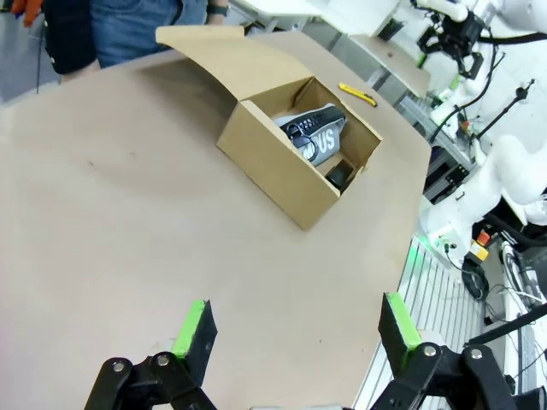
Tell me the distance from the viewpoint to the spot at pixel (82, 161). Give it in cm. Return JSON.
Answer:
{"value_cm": 32.4}
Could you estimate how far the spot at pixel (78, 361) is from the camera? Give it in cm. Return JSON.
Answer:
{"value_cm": 21.7}
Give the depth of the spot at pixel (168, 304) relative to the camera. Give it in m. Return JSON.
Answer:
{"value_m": 0.293}
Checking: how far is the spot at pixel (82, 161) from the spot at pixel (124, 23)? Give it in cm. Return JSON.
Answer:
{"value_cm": 32.9}
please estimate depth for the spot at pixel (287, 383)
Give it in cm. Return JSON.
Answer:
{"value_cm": 30.4}
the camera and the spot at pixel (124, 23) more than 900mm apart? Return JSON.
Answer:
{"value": false}
